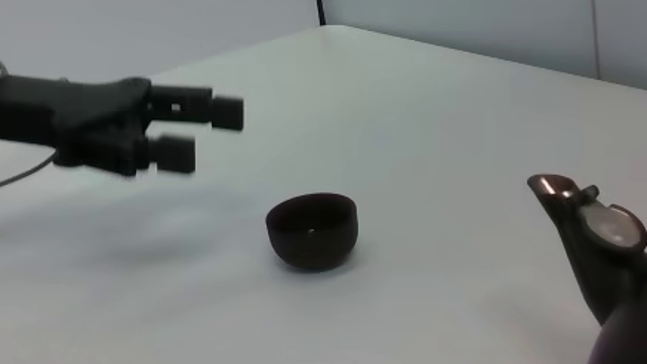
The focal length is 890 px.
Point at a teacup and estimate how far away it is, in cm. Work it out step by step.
Position in the image: (313, 231)
Endpoints: (268, 232), (357, 232)
Size in pixels = 357 − 268 = 89 px
Physical size ≈ 4.8 cm
Distance from the camera = focal length × physical size ÷ size in pixels = 890 × 4.8 ÷ 89 = 48.0 cm
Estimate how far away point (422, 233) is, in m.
0.512
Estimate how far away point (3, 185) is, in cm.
70.4
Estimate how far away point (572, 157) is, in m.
0.581
